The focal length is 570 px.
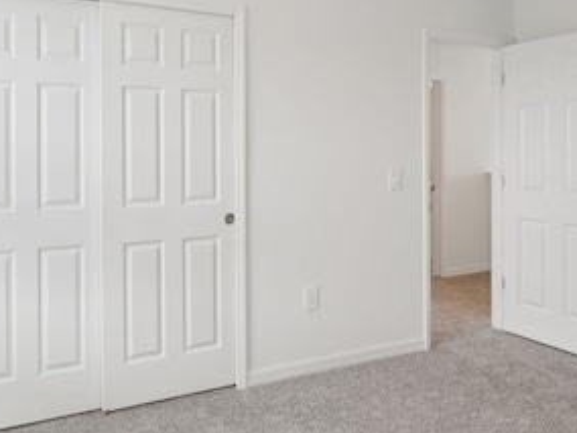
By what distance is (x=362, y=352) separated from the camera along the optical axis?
3.58m

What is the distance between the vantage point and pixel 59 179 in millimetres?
2472

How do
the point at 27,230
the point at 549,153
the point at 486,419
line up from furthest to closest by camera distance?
the point at 549,153, the point at 486,419, the point at 27,230

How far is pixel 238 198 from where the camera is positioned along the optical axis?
2.99m

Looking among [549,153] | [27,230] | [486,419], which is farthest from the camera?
[549,153]

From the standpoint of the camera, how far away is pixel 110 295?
2.66 m

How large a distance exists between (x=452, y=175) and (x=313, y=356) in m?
3.19

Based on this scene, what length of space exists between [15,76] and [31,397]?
4.69ft

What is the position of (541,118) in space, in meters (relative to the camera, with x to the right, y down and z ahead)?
(1.58, -0.65, 3.92)

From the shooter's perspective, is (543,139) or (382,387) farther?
(543,139)

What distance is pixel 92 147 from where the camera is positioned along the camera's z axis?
8.34 ft

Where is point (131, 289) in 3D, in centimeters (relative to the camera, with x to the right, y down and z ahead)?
(-77, 35, 272)

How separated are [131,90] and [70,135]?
361 mm

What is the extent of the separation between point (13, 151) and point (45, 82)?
34 cm

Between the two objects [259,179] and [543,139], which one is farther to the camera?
[543,139]

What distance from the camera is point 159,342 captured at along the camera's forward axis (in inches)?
112

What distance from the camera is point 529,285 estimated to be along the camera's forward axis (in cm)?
409

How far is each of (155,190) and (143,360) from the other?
32.7 inches

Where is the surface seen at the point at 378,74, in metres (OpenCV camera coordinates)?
(0.52, -0.87, 3.48)

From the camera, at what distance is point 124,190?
264 centimetres

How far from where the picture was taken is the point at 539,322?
159 inches

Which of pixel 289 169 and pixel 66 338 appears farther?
pixel 289 169

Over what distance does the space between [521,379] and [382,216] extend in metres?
1.10
